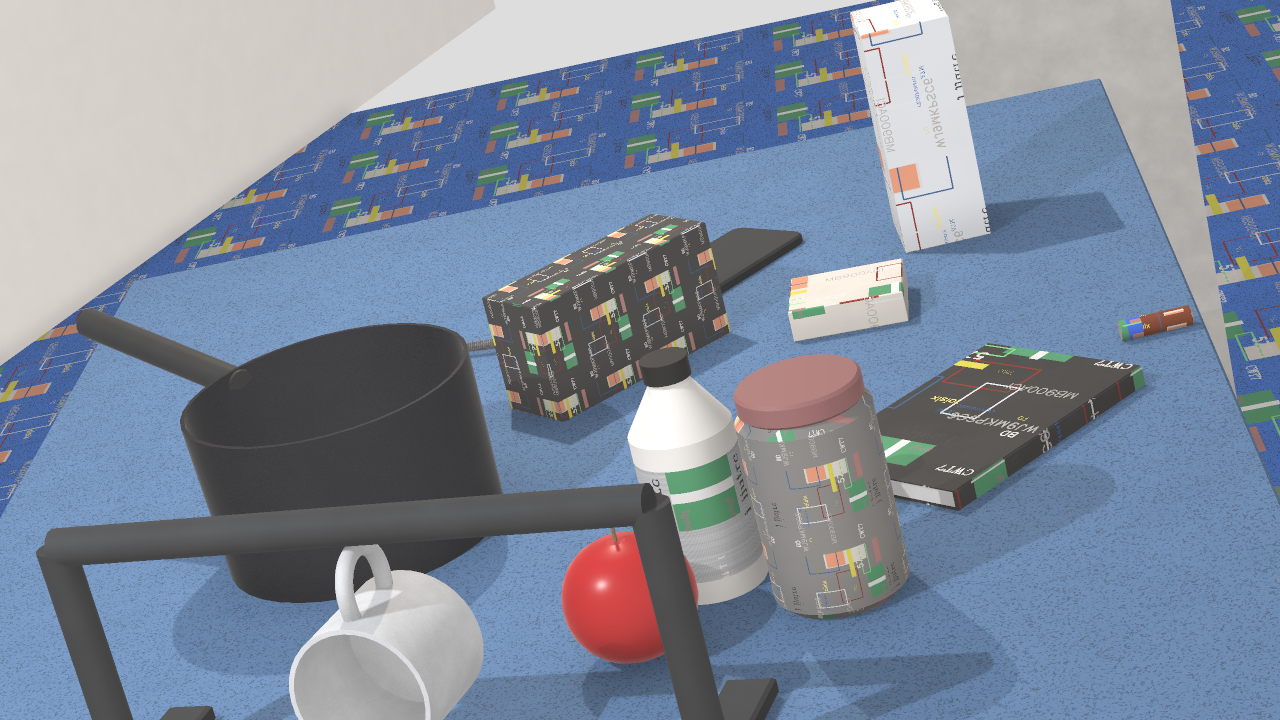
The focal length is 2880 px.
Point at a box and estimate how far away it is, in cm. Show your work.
Location: (605, 315)
Edge pixels: (501, 370), (714, 264)
Size in pixels = √((714 - 501)² + (370 - 264)²) = 238 px
True size ≈ 18.1 cm
Depth = focal length × true size / size in pixels = 2880 × 18.1 / 238 = 219.0 cm
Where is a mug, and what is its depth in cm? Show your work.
Location: (399, 624)
Edge pixels: (323, 625), (467, 688)
Size in pixels = √((467 - 323)² + (688 - 625)²) = 157 px
True size ≈ 9.2 cm
Depth = focal length × true size / size in pixels = 2880 × 9.2 / 157 = 168.8 cm
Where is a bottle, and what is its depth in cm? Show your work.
Location: (698, 476)
Edge pixels: (661, 349), (721, 601)
Size in pixels = √((721 - 661)² + (601 - 349)²) = 259 px
True size ≈ 16.0 cm
Depth = focal length × true size / size in pixels = 2880 × 16.0 / 259 = 177.9 cm
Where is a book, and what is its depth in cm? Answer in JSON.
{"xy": [993, 419], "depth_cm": 188.5}
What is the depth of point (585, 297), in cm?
208.7
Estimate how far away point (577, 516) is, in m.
1.516
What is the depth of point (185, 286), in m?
2.604
